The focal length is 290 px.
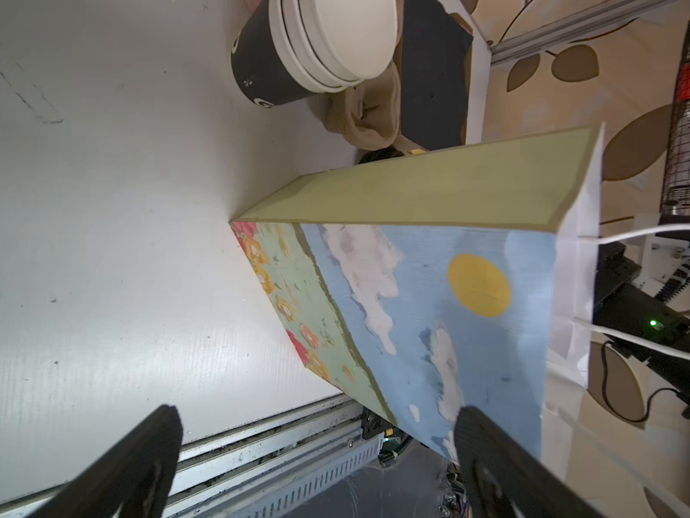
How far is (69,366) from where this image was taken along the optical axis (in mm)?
202

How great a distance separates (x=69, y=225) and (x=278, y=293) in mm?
178

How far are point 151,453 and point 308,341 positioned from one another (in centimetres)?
24.4

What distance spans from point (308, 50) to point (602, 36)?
2.562 feet

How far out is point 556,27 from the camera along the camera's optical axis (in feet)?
2.111

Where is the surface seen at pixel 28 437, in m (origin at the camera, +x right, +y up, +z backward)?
(-0.229, -0.121, -0.188)

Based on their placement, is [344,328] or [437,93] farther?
[437,93]

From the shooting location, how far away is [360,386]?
27.9cm

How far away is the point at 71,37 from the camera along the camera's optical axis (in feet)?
0.615

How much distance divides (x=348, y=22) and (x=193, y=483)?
15.82 inches

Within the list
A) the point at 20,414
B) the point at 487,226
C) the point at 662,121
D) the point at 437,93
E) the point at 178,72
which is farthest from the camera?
the point at 662,121

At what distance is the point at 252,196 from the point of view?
0.301 metres

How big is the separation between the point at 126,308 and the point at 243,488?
0.235m

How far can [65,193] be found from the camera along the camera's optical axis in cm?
19.2

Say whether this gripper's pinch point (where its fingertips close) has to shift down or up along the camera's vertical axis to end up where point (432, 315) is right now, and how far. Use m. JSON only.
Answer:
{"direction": "up", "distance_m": 0.021}

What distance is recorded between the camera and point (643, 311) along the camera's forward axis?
0.339 m

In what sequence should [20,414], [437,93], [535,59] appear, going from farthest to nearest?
[535,59], [437,93], [20,414]

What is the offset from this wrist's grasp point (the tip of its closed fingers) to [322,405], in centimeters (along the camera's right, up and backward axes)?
(-2.4, -14.2, -30.9)

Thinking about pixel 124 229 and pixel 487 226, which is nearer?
pixel 487 226

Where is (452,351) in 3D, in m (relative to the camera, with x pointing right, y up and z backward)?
(0.059, -0.048, -0.166)

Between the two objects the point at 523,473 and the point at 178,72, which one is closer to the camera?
the point at 523,473

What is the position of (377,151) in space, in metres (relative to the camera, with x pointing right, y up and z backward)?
(0.042, 0.138, -0.403)

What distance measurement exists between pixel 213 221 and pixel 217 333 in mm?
106

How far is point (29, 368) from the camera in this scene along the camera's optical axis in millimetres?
185

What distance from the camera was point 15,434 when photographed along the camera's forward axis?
0.183 m

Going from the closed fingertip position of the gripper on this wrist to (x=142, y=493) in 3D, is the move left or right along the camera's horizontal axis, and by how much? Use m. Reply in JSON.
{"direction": "left", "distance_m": 0.047}

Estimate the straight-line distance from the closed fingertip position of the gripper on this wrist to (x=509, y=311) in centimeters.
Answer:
9.1
